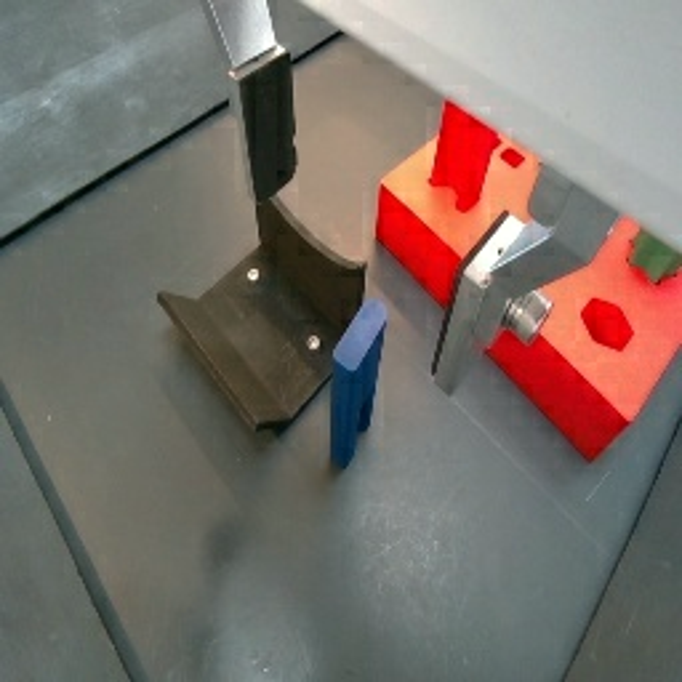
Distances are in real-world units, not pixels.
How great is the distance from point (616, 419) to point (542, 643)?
11.7cm

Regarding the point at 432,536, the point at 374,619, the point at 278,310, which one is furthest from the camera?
the point at 278,310

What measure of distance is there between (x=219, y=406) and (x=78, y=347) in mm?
129

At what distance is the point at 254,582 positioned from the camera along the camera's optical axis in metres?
0.264

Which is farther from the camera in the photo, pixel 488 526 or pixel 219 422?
pixel 219 422

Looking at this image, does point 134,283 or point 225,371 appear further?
point 134,283

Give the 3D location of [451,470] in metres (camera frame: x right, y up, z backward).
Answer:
(0.085, -0.070, -0.299)

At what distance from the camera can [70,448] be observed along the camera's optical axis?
0.989ft

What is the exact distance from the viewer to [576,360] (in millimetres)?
281

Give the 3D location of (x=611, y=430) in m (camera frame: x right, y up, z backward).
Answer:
(0.186, -0.045, -0.276)

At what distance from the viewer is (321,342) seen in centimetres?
33.7

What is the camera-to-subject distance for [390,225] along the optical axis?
0.374 meters

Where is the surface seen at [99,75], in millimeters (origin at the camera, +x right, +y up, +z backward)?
(-238, 203, -419)

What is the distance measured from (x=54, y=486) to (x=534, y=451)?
34.6 centimetres

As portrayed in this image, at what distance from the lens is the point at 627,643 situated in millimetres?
232

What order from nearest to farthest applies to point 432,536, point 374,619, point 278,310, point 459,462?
point 374,619, point 432,536, point 459,462, point 278,310

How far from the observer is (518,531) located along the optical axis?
281mm

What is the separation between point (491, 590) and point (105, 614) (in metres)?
0.243

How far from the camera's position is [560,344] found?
287 millimetres

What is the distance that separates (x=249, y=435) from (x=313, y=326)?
0.084m

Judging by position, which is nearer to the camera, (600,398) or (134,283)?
(600,398)

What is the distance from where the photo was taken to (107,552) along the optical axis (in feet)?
0.888

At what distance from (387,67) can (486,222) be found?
27.9 centimetres
